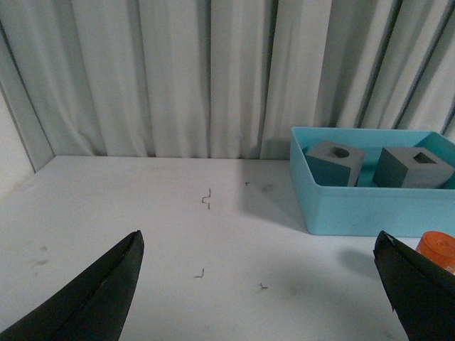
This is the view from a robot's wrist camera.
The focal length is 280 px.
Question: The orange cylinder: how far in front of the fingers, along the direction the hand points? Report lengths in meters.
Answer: Around 0.182m to go.

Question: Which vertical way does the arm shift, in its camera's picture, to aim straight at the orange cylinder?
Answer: Nudge it down.

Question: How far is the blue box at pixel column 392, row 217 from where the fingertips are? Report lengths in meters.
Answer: The gap is 0.428m.

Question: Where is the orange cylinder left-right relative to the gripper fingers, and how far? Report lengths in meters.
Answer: 0.253m to the right, approximately.

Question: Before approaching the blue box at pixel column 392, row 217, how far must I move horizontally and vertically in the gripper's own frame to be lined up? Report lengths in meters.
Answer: You'd move 0.252m to the right and 0.211m down.

